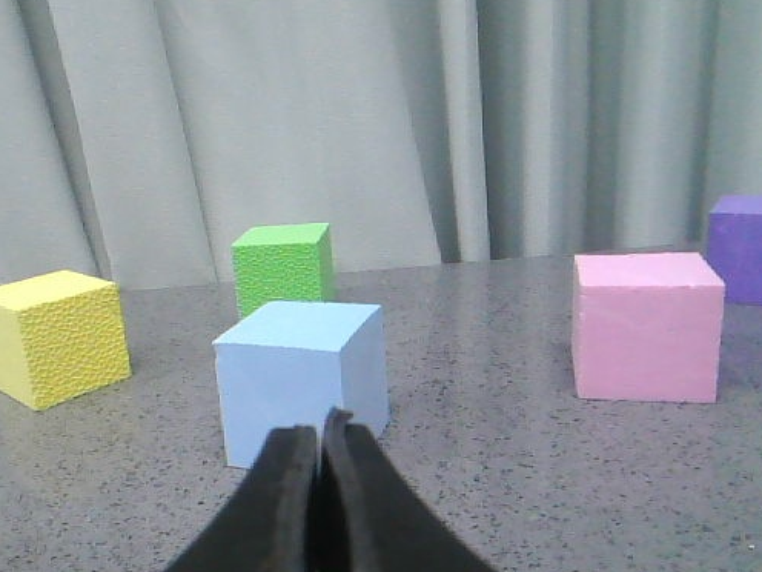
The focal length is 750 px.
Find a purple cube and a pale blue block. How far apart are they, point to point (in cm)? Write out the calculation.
Purple cube: at (758, 232), depth ≈ 47.6 cm
Pale blue block: at (294, 360), depth ≈ 31.5 cm
Offset across the image ≈ 29.3 cm
Depth offset = 47.6 − 31.5 = 16.1 cm
Straight-line distance = √(offset across the image² + depth offset²) = √(29.3² + 16.1²) = 33.4 cm
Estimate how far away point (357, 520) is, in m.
0.09
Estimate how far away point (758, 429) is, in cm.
33.6
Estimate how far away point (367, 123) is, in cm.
61.6
